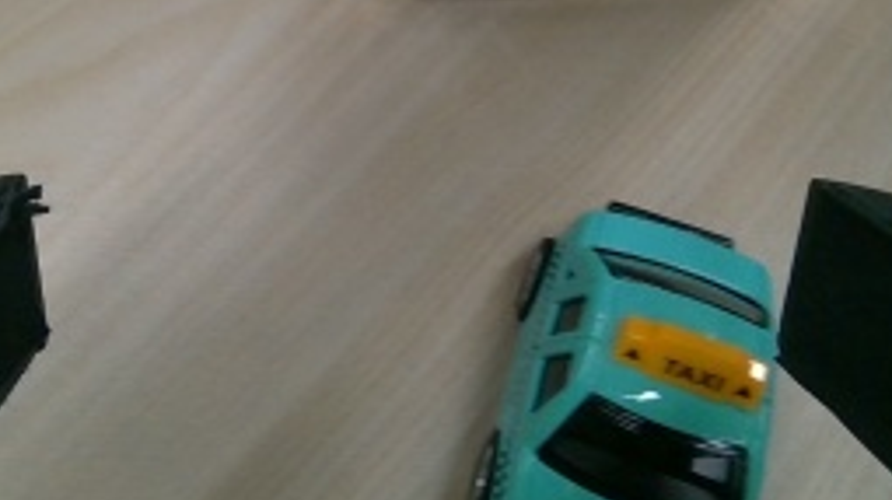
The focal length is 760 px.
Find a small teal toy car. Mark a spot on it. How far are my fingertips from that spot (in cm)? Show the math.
Where the fingertips would meet: pixel (407, 215), depth ≈ 11.4 cm
Small teal toy car: pixel (617, 477), depth ≈ 10.8 cm
Ahead = object depth − fingertip depth = 10.8 − 11.4 = -0.6 cm
Right of the fingertips ≈ 3.0 cm
Down from the fingertips ≈ 3.7 cm
Straight-line distance = √(ahead² + right² + down²) = √((-0.6)² + 3.0² + 3.7²) = 4.8 cm
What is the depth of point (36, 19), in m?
0.18
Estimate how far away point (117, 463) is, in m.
0.13
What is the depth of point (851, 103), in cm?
16.9
